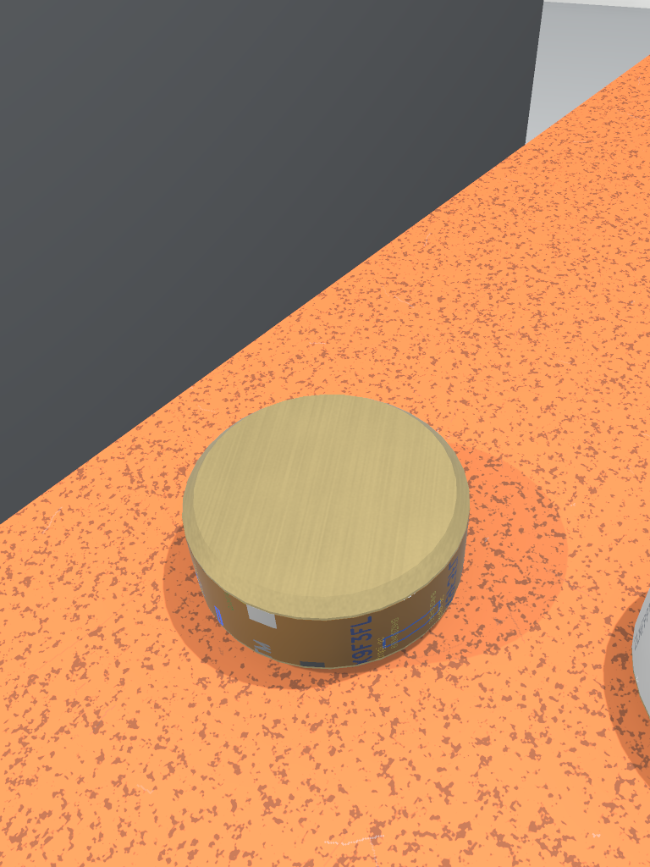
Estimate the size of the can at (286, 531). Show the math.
Actual size ≈ 8.0 cm
Endpoints: (184, 531), (466, 531)
Apparent size = 466 − 184 = 282 px
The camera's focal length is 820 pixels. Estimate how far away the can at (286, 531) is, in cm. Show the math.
Distance from the camera = focal length × actual size ÷ apparent size = 820 × 8.0 ÷ 282 = 23.3 cm
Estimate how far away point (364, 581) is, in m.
0.215
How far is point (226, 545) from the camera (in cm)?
22.6
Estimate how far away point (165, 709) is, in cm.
23.0
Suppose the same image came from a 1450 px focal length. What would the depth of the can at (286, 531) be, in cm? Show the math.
Distance from the camera = focal length × actual size ÷ apparent size = 1450 × 8.0 ÷ 282 = 41.1 cm
